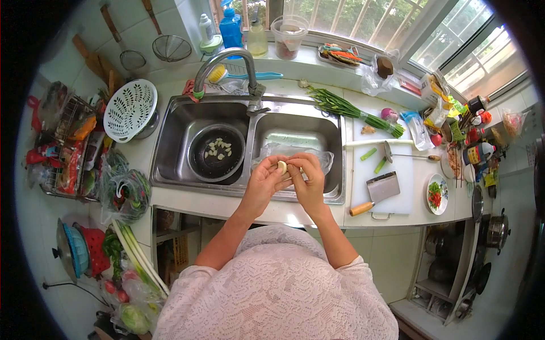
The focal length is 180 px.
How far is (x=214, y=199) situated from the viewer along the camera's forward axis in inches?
22.95

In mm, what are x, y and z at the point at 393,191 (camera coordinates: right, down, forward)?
(451, 51, 601)

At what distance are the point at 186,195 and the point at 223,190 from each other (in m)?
0.152

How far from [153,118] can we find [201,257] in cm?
63.0

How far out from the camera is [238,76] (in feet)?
1.729

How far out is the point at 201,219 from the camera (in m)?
1.203

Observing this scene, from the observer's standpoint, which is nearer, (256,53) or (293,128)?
(256,53)

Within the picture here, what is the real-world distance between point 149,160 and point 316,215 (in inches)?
26.89

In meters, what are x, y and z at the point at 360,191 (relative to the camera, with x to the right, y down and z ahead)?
(0.284, 0.044, 0.594)

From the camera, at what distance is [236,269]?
27.4 centimetres

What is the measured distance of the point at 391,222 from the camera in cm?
59.4

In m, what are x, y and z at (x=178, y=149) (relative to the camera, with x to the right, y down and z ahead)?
(-0.511, -0.147, 0.748)

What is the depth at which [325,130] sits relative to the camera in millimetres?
737

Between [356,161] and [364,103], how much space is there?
0.956ft

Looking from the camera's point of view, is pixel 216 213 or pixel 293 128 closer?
pixel 216 213

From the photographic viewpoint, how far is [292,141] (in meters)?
0.813

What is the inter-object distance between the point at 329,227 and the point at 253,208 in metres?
0.167

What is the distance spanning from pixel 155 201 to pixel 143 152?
22.9cm

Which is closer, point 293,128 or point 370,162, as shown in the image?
point 370,162

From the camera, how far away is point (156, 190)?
1.837ft

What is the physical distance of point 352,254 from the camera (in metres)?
0.366
